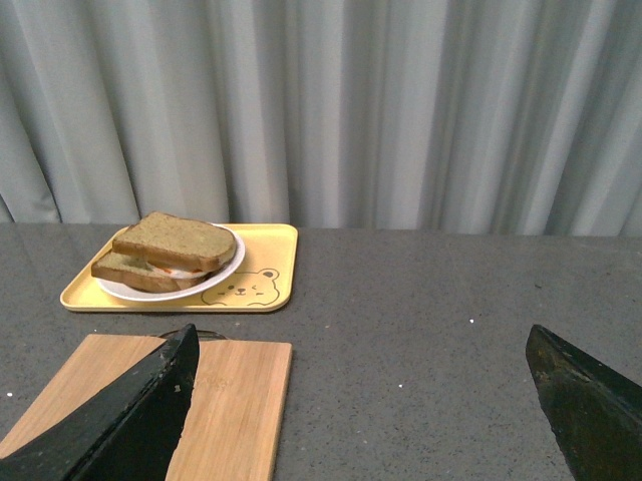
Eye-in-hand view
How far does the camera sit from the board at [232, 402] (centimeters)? About 37.6 centimeters
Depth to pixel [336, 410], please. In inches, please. About 15.4 inches
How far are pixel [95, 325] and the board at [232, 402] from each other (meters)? About 0.249 meters
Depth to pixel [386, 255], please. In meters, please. About 0.647 meters
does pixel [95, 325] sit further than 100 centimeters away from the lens Nope
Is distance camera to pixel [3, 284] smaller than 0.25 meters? Nope
